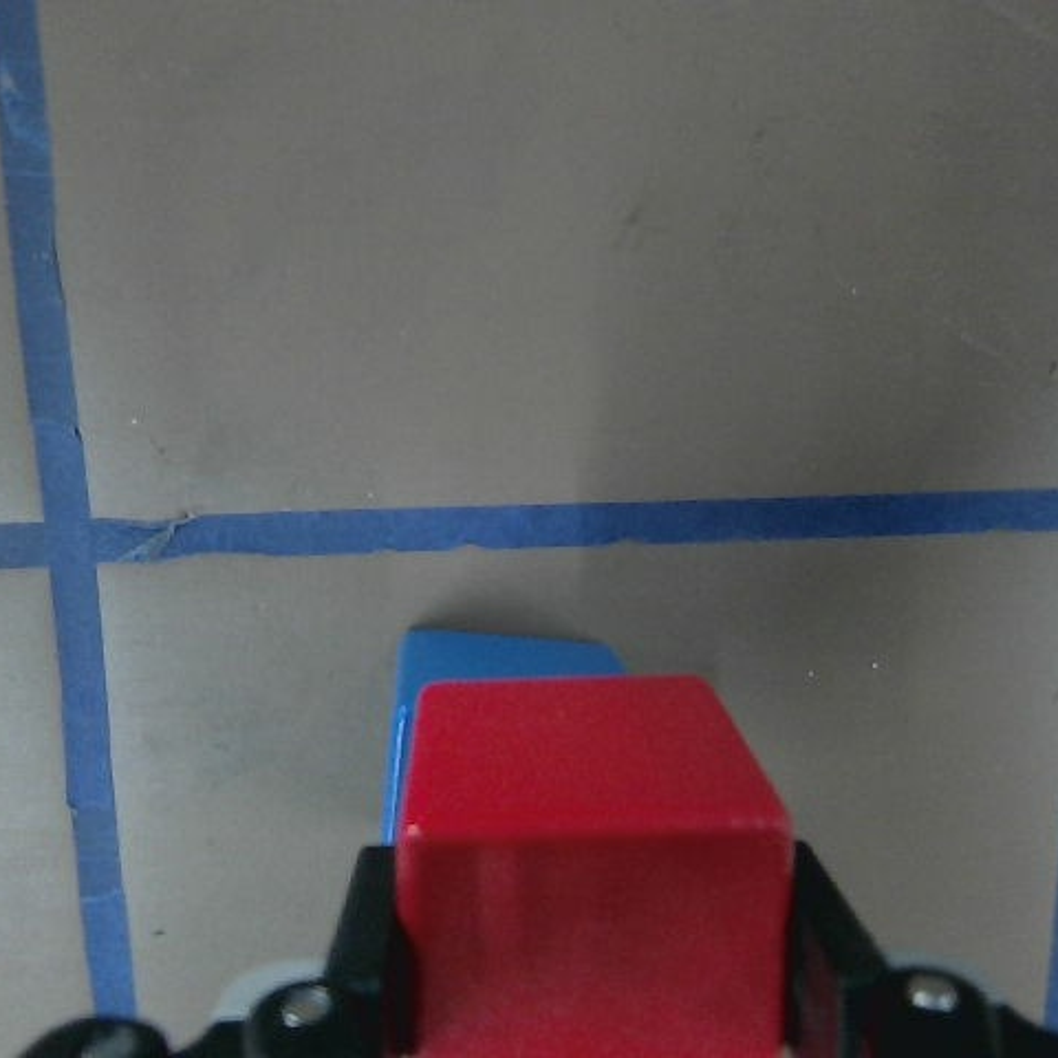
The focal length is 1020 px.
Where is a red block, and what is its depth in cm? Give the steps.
Pixel: (594, 858)
Endpoints: (397, 867), (790, 867)
Apparent span = 790 − 397 = 393 px
Actual span ≈ 4.9 cm
Distance = focal length × actual span ÷ apparent span = 1020 × 4.9 ÷ 393 = 12.7 cm
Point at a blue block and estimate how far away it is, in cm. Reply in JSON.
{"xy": [430, 655], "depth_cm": 21.7}
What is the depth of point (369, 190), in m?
0.212
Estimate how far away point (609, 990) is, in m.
0.128
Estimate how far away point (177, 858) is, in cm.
23.6
